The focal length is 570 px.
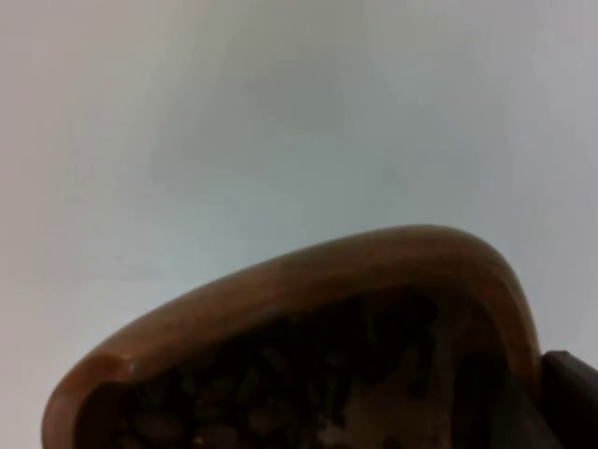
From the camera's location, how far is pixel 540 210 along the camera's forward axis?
1.015ft

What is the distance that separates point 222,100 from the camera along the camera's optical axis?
11.15 inches

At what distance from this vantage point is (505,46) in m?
0.303

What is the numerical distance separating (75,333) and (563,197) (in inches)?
10.36

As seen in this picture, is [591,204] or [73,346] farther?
[591,204]

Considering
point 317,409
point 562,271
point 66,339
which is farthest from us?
point 562,271

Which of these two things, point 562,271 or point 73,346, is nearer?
point 73,346

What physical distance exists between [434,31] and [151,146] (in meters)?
0.156

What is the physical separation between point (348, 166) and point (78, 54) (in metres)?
0.141

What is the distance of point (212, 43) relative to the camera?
0.281 m

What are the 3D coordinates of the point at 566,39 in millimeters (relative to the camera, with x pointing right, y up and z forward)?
(144, 108, 307)

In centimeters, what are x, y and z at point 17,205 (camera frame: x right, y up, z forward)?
(-13.3, 1.7, 27.3)

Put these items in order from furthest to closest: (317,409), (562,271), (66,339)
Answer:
(562,271) → (66,339) → (317,409)

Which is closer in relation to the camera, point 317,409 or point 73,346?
point 317,409

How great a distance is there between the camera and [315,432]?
0.135 m

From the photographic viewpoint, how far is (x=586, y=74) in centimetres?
31.0

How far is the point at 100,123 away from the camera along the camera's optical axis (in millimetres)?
276

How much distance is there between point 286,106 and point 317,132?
0.80 inches

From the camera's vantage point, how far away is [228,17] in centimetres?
28.2

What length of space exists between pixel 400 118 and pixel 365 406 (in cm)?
19.6

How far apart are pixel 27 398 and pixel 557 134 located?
0.302 meters

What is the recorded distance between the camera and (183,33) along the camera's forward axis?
0.916 feet

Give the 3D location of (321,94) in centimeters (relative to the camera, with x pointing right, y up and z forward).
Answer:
(1.2, 7.5, 29.0)
